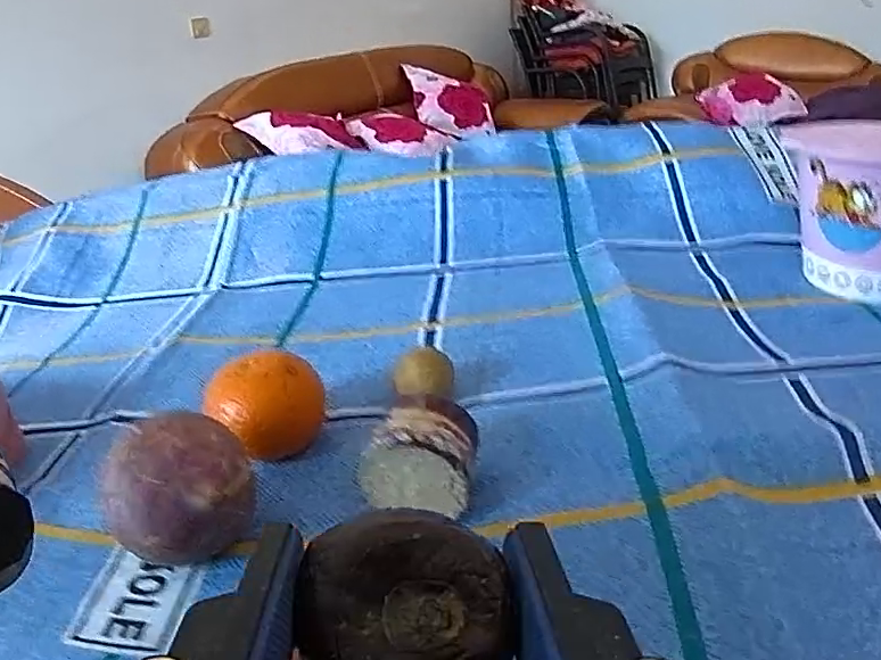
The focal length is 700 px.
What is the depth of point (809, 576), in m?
0.159
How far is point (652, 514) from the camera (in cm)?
19.2
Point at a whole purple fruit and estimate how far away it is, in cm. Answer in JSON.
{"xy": [180, 488], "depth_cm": 19.0}
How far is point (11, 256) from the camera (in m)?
0.493
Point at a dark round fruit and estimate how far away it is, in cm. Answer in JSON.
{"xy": [408, 630], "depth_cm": 10.1}
